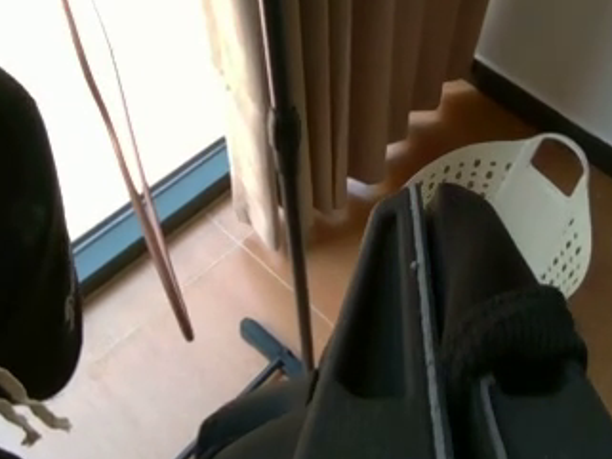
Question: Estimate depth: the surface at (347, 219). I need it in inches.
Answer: 60.7

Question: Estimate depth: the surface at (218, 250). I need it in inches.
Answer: 59.1

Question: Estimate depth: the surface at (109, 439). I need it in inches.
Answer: 50.2

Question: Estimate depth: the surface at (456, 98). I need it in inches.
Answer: 69.5

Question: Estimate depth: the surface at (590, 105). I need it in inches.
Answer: 60.7

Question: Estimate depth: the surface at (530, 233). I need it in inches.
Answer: 52.3

